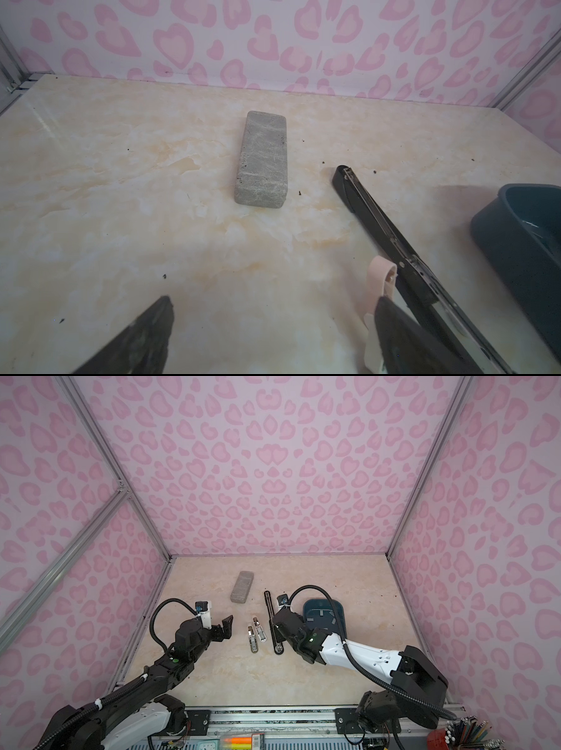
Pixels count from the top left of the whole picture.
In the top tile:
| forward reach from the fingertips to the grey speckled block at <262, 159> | 210 mm. |
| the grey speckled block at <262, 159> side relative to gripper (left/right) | Left. |
